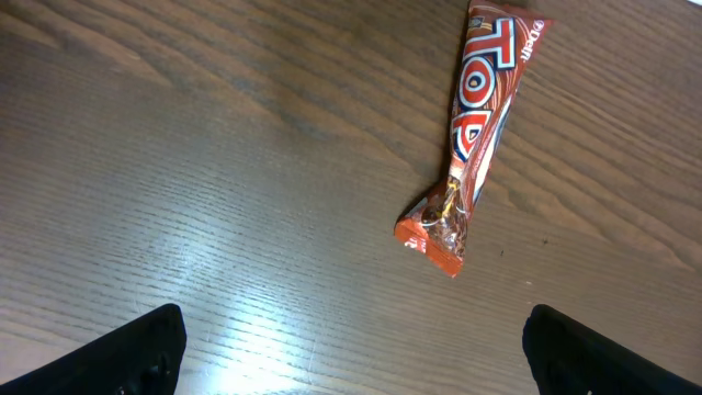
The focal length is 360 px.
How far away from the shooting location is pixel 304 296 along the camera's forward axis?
10.11 inches

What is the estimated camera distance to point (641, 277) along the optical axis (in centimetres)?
31.0

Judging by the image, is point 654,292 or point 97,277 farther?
point 654,292

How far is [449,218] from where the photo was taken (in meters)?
0.228

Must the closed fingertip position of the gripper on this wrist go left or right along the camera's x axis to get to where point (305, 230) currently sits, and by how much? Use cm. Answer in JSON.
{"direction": "left", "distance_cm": 3.3}

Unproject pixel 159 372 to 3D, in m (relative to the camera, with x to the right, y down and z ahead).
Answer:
(-0.047, 0.042, 0.085)

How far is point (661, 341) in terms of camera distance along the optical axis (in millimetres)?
330

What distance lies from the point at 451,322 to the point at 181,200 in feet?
0.720

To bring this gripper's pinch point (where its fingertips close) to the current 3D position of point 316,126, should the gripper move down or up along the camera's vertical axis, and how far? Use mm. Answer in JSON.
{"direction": "up", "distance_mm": 81}

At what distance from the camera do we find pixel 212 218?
23.4cm

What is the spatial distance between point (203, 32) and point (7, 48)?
0.104 metres

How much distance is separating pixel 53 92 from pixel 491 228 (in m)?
0.300

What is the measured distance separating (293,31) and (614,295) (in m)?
0.338

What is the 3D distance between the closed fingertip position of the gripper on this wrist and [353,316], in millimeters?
180

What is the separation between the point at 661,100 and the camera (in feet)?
0.909

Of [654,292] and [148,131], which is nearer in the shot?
[148,131]

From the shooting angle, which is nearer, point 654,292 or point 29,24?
point 29,24

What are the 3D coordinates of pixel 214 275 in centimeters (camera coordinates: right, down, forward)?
(-9.5, 5.3, 24.2)

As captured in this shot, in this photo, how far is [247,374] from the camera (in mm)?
261

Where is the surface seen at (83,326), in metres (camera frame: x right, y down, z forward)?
(-0.179, 0.084, 0.233)

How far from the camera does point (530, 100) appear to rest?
0.257 metres

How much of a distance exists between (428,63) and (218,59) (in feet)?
0.441

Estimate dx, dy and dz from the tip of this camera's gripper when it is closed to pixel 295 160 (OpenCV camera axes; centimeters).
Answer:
(-3.8, -5.9, 14.1)

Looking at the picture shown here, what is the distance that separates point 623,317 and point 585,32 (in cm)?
24.6

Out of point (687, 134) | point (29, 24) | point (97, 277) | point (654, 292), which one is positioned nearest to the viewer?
point (29, 24)

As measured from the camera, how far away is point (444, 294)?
27.7 cm

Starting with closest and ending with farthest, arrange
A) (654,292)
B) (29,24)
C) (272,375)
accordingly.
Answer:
1. (29,24)
2. (272,375)
3. (654,292)
